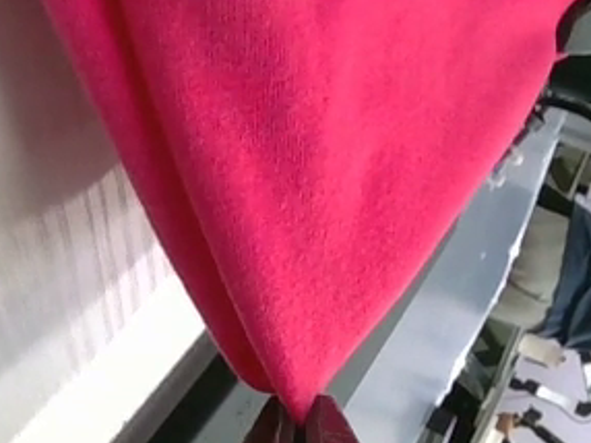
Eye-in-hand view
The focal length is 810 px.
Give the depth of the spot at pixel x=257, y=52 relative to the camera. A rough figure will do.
About 0.12 m from the camera.
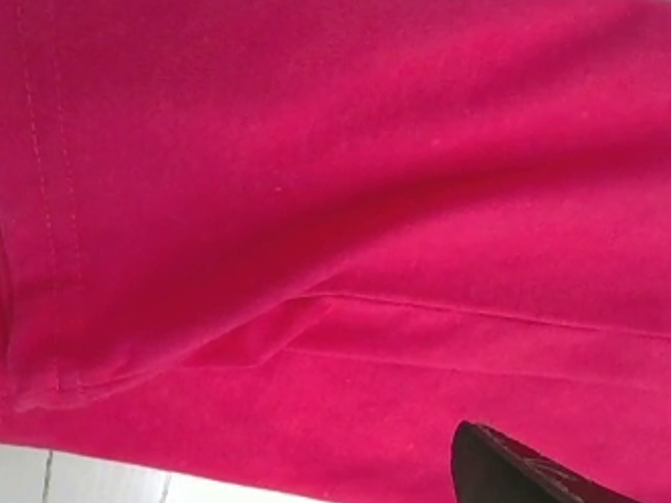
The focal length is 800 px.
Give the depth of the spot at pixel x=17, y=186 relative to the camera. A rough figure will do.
About 0.19 m from the camera.
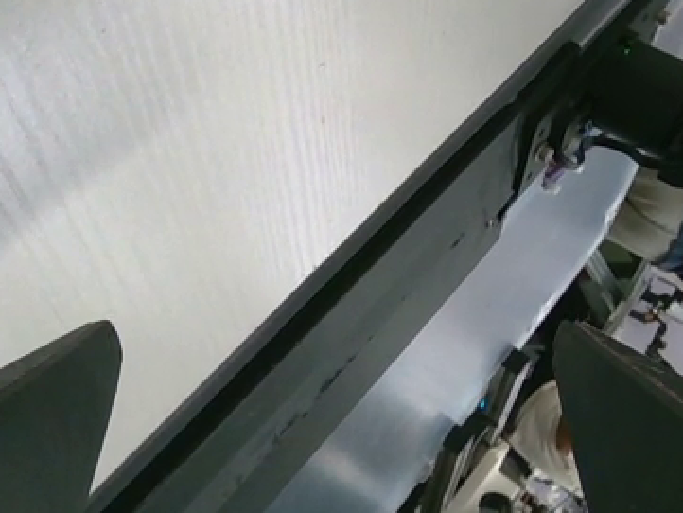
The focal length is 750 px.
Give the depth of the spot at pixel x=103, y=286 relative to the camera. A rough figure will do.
About 0.20 m from the camera.
